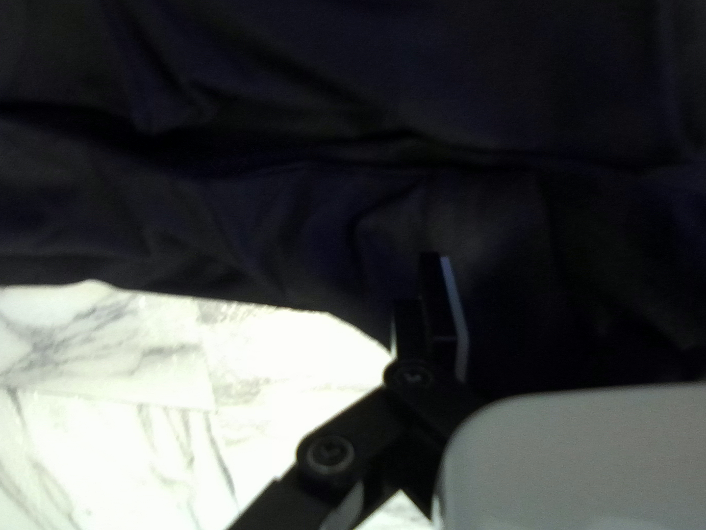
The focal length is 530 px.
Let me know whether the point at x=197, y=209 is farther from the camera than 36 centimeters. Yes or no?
No
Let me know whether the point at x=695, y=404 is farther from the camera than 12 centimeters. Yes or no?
No
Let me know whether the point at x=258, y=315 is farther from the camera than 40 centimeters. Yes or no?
No
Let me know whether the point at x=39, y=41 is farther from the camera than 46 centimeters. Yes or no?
No
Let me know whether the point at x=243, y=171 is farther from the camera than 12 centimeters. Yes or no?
Yes
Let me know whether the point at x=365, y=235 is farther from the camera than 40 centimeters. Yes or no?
No
